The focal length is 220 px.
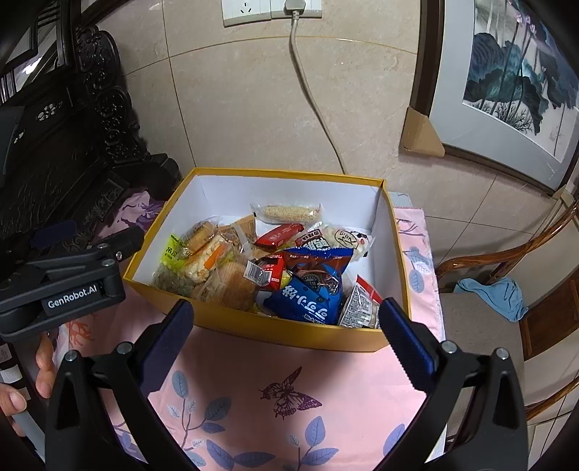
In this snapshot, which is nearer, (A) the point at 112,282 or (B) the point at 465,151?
(A) the point at 112,282

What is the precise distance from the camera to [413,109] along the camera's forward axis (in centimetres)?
31.2

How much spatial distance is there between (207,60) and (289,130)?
228 mm

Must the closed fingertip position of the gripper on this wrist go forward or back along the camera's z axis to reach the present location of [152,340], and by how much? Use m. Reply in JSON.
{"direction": "back", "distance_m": 0.060}

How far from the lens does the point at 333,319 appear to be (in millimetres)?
242

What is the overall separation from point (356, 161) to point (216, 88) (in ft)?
1.101

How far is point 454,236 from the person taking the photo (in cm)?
57.8

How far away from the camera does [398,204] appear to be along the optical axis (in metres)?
0.456

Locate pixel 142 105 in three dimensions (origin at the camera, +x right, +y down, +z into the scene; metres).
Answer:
(-0.341, -0.311, 0.373)

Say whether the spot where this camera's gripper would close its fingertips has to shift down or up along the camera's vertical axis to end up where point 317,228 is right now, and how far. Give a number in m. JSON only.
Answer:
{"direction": "up", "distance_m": 0.050}

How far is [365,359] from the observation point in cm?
26.1

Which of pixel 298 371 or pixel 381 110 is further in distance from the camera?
pixel 381 110

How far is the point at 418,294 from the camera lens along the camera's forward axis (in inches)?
12.46

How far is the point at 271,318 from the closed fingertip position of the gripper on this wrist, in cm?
7.0

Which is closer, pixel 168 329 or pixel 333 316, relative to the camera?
pixel 168 329

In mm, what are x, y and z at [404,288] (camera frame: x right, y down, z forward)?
(122, 53, 206)

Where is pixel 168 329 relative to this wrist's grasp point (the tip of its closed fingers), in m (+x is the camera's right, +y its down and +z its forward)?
(-0.052, 0.003, -0.049)

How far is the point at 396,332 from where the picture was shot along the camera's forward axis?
86mm

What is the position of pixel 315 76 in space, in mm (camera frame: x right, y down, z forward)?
(50, -289, 324)

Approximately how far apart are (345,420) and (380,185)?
0.340m

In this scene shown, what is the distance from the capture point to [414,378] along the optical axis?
0.064 meters

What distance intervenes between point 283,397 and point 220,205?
34.9 centimetres

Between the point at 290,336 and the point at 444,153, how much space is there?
42.7 cm

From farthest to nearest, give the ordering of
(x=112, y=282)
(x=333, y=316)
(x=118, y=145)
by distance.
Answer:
(x=118, y=145), (x=333, y=316), (x=112, y=282)

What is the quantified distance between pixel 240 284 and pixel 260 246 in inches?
2.86

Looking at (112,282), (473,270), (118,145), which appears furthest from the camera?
(473,270)

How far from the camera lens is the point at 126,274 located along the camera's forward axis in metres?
0.218
